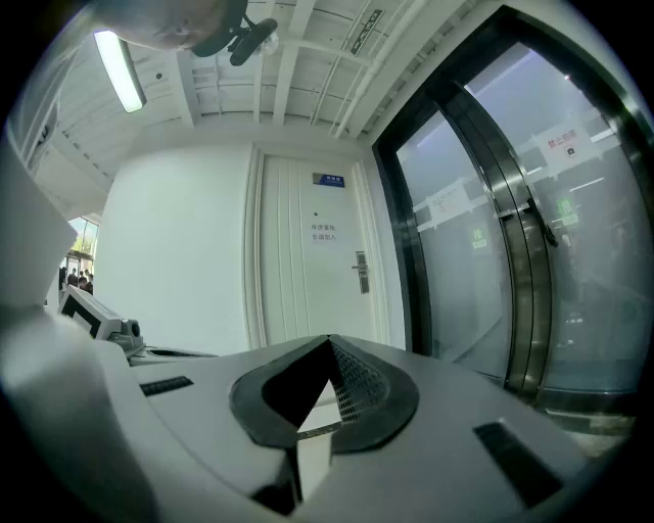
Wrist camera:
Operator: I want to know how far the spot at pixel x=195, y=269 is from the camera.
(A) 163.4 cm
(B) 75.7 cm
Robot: (B)
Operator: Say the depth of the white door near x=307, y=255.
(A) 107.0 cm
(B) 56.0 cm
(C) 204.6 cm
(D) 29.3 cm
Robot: (A)
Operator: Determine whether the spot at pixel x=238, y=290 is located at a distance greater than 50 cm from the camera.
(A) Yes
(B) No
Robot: (A)
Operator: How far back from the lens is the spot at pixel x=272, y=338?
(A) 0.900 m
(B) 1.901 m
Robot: (A)
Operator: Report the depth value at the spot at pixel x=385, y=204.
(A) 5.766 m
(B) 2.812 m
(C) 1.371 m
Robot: (C)
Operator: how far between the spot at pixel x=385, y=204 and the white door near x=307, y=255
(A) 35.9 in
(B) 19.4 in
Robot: (A)
